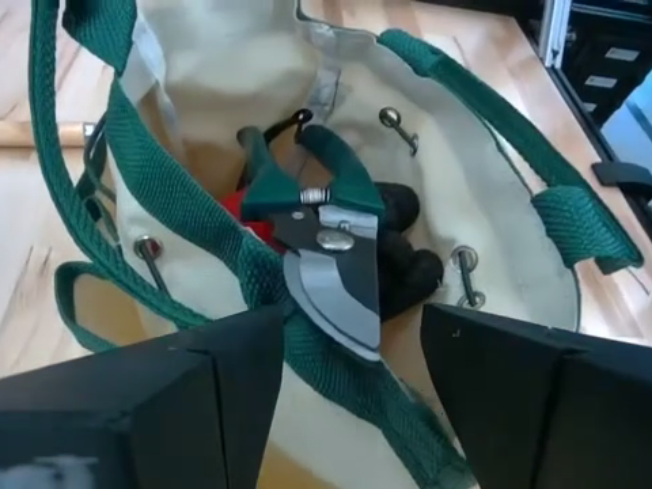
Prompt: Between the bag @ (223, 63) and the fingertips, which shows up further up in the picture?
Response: the bag @ (223, 63)

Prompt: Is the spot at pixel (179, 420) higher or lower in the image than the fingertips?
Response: lower

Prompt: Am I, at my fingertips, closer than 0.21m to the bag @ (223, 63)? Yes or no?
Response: yes

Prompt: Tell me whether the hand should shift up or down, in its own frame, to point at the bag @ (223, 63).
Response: up

